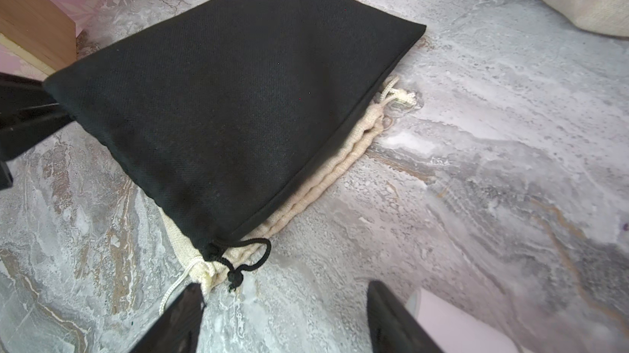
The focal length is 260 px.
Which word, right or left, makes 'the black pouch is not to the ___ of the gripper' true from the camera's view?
right
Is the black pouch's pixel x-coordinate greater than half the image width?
no
